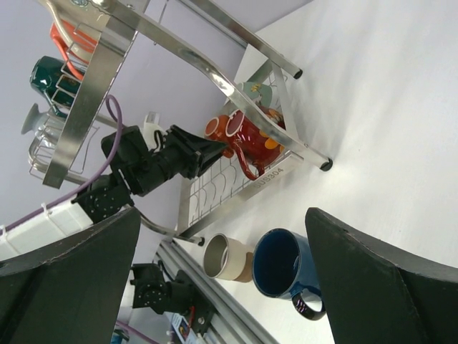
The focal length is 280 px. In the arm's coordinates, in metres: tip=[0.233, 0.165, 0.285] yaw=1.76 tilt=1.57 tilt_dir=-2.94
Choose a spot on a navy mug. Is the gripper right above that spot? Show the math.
Navy mug: pixel (283, 266)
Where the gripper would land: (439, 301)
Offset right in the picture ≈ -0.174 m
Offset up in the picture ≈ 0.082 m
Picture right, in the arm's axes = (cos(yaw), sin(yaw)) = (cos(1.76), sin(1.76)) = (-0.188, 0.982)
Picture up, in the arm's axes = (-sin(yaw), cos(yaw)) = (-0.982, -0.188)
Move = offset right · picture right + offset up · picture up = -0.174 · (-0.188, 0.982) + 0.082 · (-0.982, -0.188) = (-0.048, -0.186) m
Goal = tip + move = (0.233, 0.165) + (-0.048, -0.186) = (0.185, -0.021) m
Distance to move = √((-0.048)² + (-0.186)²) = 0.192 m
Lined up (within 0.02 m)? 0.192 ≥ 0.02, so no
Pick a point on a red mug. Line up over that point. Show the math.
Red mug: pixel (255, 148)
Where the gripper would land: (439, 301)
Offset right in the picture ≈ -0.141 m
Offset up in the picture ≈ 0.263 m
Picture right, in the arm's axes = (cos(yaw), sin(yaw)) = (cos(1.76), sin(1.76)) = (-0.188, 0.982)
Picture up, in the arm's axes = (-sin(yaw), cos(yaw)) = (-0.982, -0.188)
Move = offset right · picture right + offset up · picture up = -0.141 · (-0.188, 0.982) + 0.263 · (-0.982, -0.188) = (-0.232, -0.188) m
Goal = tip + move = (0.233, 0.165) + (-0.232, -0.188) = (0.001, -0.023) m
Distance to move = √((-0.232)² + (-0.188)²) = 0.299 m
Lined up before moving (within 0.02 m)? 0.299 ≥ 0.02, so no
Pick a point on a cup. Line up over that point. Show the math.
Cup: pixel (227, 258)
Where the gripper would land: (439, 301)
Offset right in the picture ≈ -0.244 m
Offset up in the picture ≈ 0.106 m
Picture right, in the arm's axes = (cos(yaw), sin(yaw)) = (cos(1.76), sin(1.76)) = (-0.188, 0.982)
Picture up, in the arm's axes = (-sin(yaw), cos(yaw)) = (-0.982, -0.188)
Move = offset right · picture right + offset up · picture up = -0.244 · (-0.188, 0.982) + 0.106 · (-0.982, -0.188) = (-0.058, -0.260) m
Goal = tip + move = (0.233, 0.165) + (-0.058, -0.260) = (0.175, -0.095) m
Distance to move = √((-0.058)² + (-0.260)²) = 0.266 m
Lined up before moving (within 0.02 m)? 0.266 ≥ 0.02, so no
